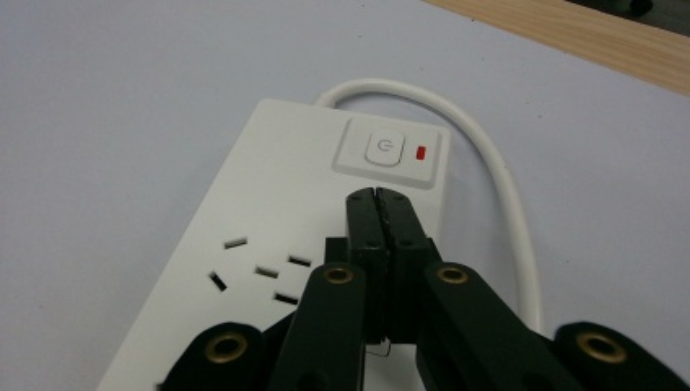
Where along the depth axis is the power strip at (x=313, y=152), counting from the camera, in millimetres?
139

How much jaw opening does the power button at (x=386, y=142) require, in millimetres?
12

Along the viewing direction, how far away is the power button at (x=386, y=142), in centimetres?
13.7

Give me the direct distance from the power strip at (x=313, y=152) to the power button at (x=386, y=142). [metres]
0.029

